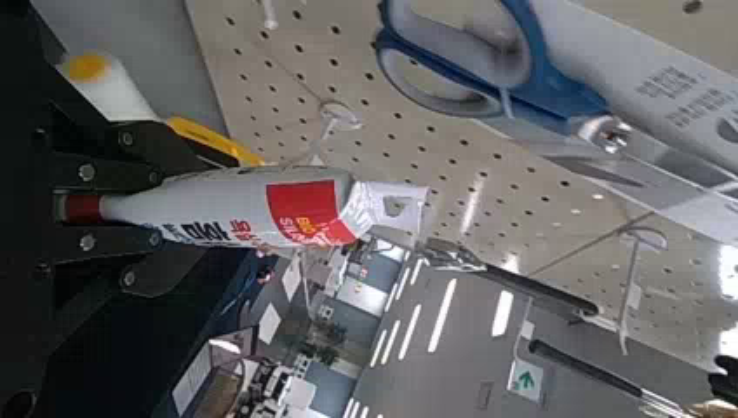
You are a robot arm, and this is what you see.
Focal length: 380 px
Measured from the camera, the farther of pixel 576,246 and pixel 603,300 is pixel 603,300.
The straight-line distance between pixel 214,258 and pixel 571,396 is 221.4 cm.
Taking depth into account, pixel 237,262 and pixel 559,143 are 154.7 cm apart.
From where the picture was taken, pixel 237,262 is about 155.4 cm away.
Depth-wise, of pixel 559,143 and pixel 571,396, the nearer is pixel 559,143.
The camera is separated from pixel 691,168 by 14.1 cm.
